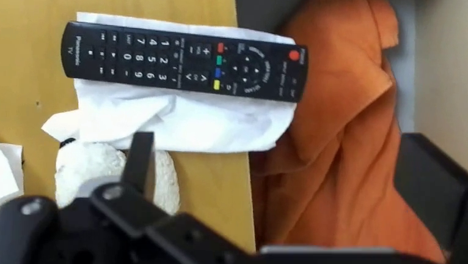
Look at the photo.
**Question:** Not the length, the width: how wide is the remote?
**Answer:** 4.8 cm

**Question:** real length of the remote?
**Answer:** 21.1 cm

